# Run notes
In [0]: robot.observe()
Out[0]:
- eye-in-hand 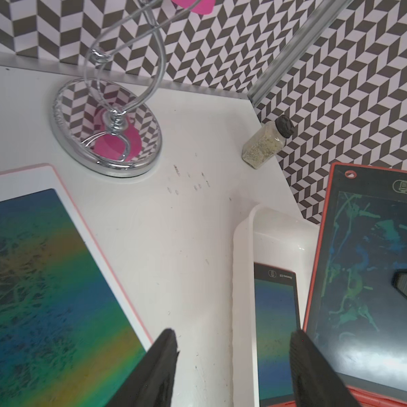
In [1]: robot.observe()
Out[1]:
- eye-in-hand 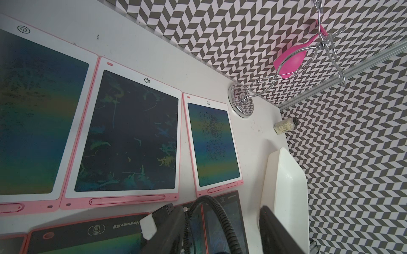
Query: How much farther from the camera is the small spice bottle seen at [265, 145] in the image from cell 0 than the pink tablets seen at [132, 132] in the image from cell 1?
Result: 0.168 meters
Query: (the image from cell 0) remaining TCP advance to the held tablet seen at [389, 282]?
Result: 0.104 meters
